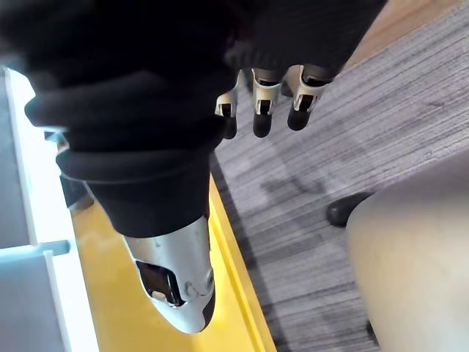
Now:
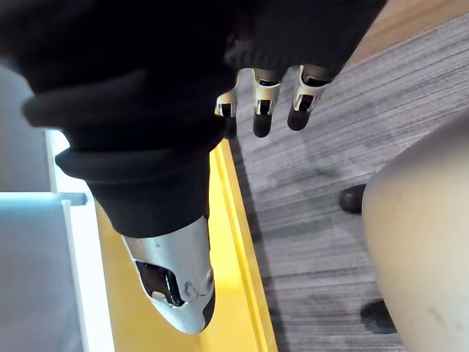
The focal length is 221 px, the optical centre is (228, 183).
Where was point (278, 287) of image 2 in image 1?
[280, 314]
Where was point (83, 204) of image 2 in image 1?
[67, 253]
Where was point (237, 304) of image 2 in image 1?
[239, 342]
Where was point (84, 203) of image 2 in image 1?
[67, 251]
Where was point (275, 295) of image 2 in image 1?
[279, 323]
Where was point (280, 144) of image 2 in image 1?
[261, 168]
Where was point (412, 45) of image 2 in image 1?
[368, 64]
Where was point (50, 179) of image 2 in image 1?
[29, 229]
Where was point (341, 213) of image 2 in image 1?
[330, 228]
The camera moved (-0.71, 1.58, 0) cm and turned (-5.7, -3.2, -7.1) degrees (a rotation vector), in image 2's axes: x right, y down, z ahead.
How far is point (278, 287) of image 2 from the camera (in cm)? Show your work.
In image 1: (280, 314)
Lens distortion: small
Without the rotation = (280, 314) rotated by (5.7, 3.2, 7.1) degrees = (275, 293)
Disparity in y = 293 − 287 = 6 px, too small to triangulate
Depth ≈ 62.6 cm
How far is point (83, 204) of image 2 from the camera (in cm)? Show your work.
In image 1: (67, 253)
Lens distortion: small
Without the rotation = (67, 253) rotated by (5.7, 3.2, 7.1) degrees = (83, 209)
Disparity in y = 209 − 204 = 5 px, too small to triangulate
Depth ≈ 96.3 cm
